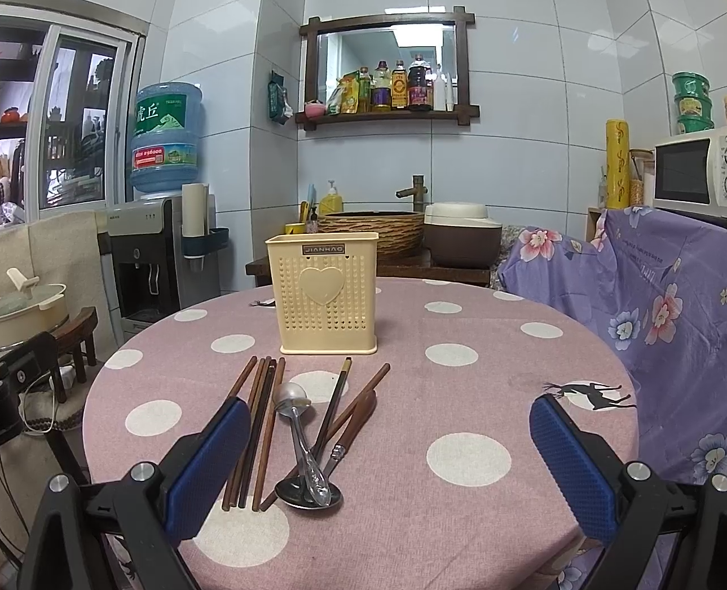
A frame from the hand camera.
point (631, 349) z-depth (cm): 75.4
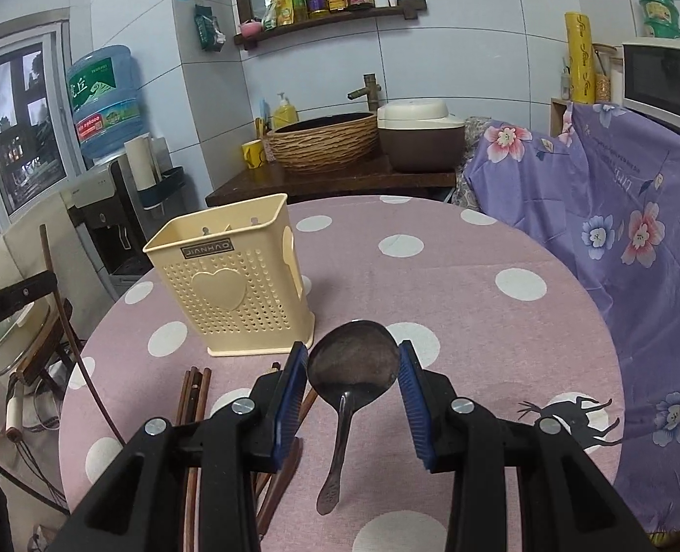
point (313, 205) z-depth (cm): 66.9
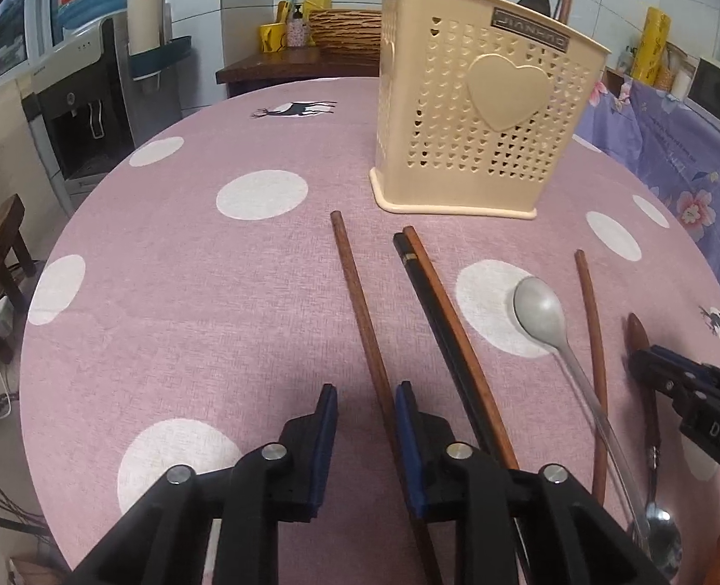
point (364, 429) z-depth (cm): 12.3
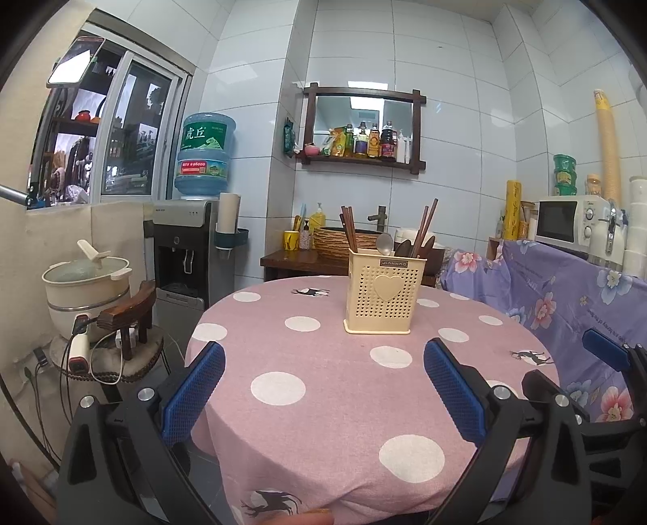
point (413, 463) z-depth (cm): 18.0
